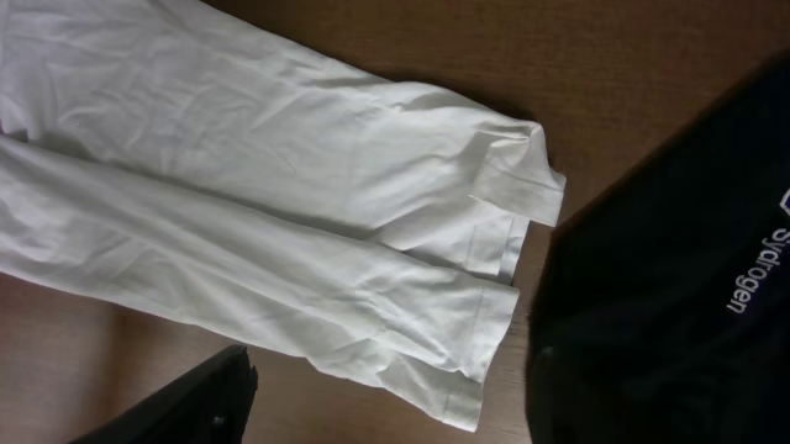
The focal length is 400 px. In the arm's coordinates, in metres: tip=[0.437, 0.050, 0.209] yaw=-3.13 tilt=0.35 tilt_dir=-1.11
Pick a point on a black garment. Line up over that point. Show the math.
Black garment: pixel (659, 359)
Where the gripper would land: (436, 234)
Gap right in the image: about 0.156 m
Gap up in the image: about -0.083 m
Image right, in the arm's axes = (cos(yaw), sin(yaw)) = (cos(-3.13), sin(-3.13)) = (-1.000, -0.012)
Image up, in the arm's axes = (-sin(yaw), cos(yaw)) = (0.012, -1.000)
Move = gap right * image right + gap up * image up = 0.156 * (-1.000, -0.012) + (-0.083) * (0.012, -1.000) = (-0.157, 0.081) m
Goal = tip + move = (0.437, 0.050) + (-0.157, 0.081) = (0.280, 0.131) m
Length of the move = sqrt((-0.157)^2 + 0.081^2) = 0.177 m
Lined up to begin with (within 0.02 m)? 0.177 >= 0.02, so no
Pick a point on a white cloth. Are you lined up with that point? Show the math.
White cloth: pixel (228, 174)
Where the gripper would land: (436, 234)
Gap right in the image: about -0.172 m
Gap up in the image: about 0.045 m
Image right, in the arm's axes = (cos(yaw), sin(yaw)) = (cos(-3.13), sin(-3.13)) = (-1.000, -0.012)
Image up, in the arm's axes = (-sin(yaw), cos(yaw)) = (0.012, -1.000)
Move = gap right * image right + gap up * image up = -0.172 * (-1.000, -0.012) + 0.045 * (0.012, -1.000) = (0.173, -0.043) m
Goal = tip + move = (0.437, 0.050) + (0.173, -0.043) = (0.610, 0.007) m
Length of the move = sqrt(0.173^2 + (-0.043)^2) = 0.178 m
Lined up (within 0.02 m)? 0.178 >= 0.02, so no
